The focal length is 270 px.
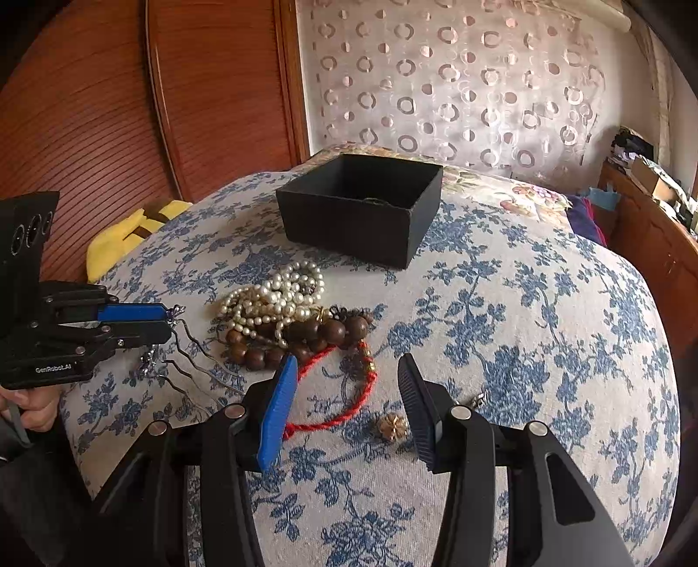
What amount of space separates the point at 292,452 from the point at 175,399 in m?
0.091

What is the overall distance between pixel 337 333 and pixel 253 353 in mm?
56

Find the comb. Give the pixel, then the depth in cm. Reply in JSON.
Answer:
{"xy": [150, 362], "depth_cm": 16.5}

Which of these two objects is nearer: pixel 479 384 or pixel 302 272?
pixel 479 384

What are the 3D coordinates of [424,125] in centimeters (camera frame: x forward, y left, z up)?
(169.1, -58.5, 128.4)

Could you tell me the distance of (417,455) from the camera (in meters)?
0.119

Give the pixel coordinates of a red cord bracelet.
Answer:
[349, 393]

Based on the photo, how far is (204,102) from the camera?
71.7 cm

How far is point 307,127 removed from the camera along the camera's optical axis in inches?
80.58

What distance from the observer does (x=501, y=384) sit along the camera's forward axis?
0.141 metres

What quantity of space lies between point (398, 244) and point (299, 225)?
0.316ft

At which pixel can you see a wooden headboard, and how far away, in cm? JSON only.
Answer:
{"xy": [175, 109], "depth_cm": 62.1}

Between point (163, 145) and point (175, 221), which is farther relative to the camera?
point (163, 145)

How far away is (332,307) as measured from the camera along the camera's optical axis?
198 mm

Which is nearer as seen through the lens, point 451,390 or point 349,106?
point 451,390

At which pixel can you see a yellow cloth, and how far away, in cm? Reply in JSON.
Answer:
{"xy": [123, 232], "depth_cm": 48.8}

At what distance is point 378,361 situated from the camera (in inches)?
6.43

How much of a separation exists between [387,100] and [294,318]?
84.65 inches

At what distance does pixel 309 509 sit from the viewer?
0.332 ft

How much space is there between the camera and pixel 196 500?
0.098 metres

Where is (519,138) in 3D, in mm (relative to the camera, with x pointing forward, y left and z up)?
(1407, -1248, 1131)
